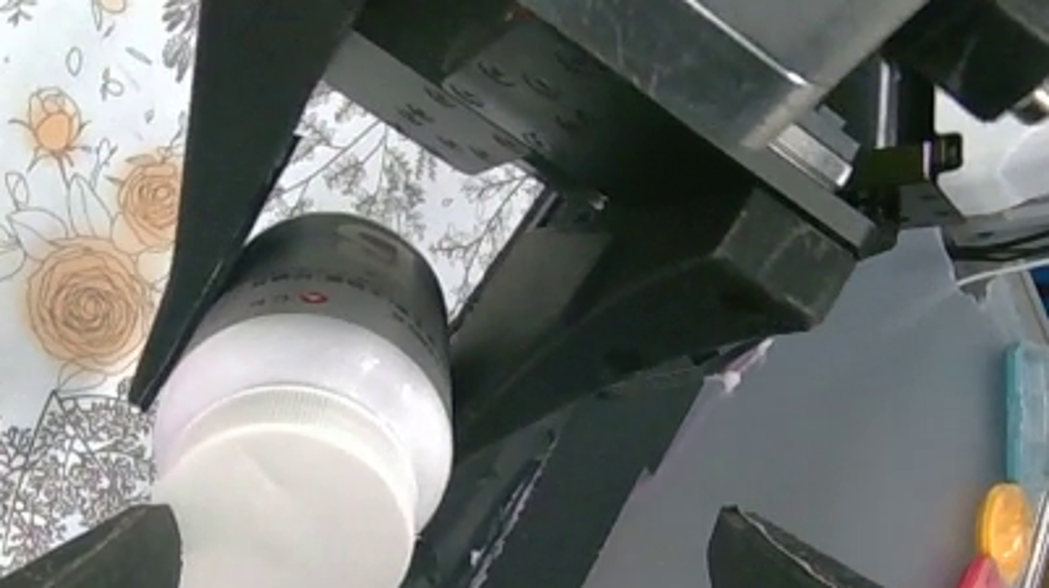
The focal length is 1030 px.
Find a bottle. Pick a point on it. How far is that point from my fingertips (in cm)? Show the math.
Where the fingertips would meet: at (443, 530), depth ≈ 14.9 cm
Bottle: at (302, 416), depth ≈ 14.7 cm
Ahead = object depth - fingertip depth = 14.7 - 14.9 = -0.2 cm
Right of the fingertips ≈ -2.0 cm
Down from the fingertips ≈ -1.7 cm
Straight-line distance = √(ahead² + right² + down²) = √((-0.2)² + (-2.0)² + (-1.7)²) = 2.6 cm
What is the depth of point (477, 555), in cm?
41.7
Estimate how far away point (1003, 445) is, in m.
0.784
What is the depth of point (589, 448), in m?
0.464
